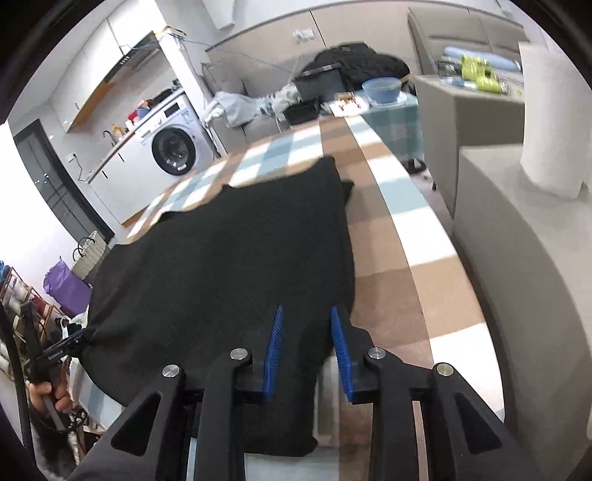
Seen from the camera, pixel column 254, row 68 lies further off than pixel column 442, row 140 by about 1.13 metres.
Measured from the camera, pixel column 242, row 68 is 1.65 metres away.
distance from pixel column 319, row 113 to pixel column 249, row 288 is roughly 0.99 metres
The camera's distance to pixel column 242, row 168 comes out to 0.48 metres.
Depth comparison of pixel column 319, row 113 and pixel column 249, row 288: the farther is pixel column 319, row 113.
The camera sees pixel column 402, row 202 at a depth of 0.23 metres.
